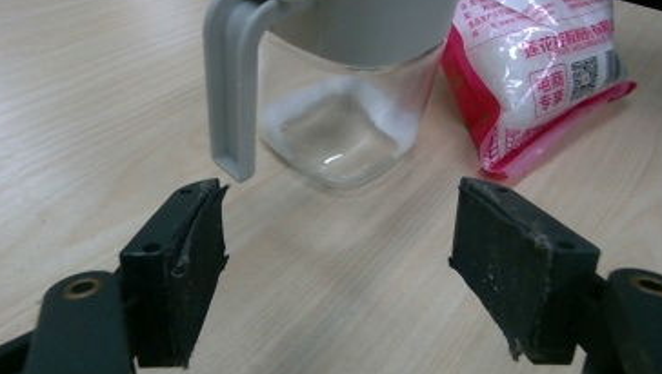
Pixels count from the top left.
Question: Say the depth of the bag near [541, 48]. (Unit: inches)
Answer: 8.3 inches

Question: Answer this for the image: pixel [402, 224] closer to the camera than pixel [191, 329]? True or false?
Answer: False

Question: From where this photo was taken, how far away is pixel [220, 284], in inches?
Answer: 6.0 inches

